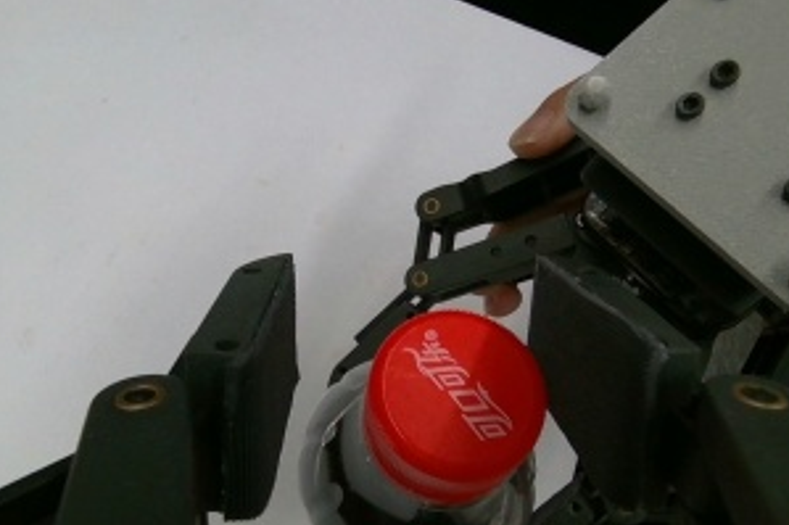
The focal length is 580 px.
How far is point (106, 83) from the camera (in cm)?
35.9
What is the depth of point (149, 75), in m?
0.368
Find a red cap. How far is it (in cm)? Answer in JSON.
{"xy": [455, 412], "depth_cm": 10.4}
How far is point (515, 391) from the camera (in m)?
0.108
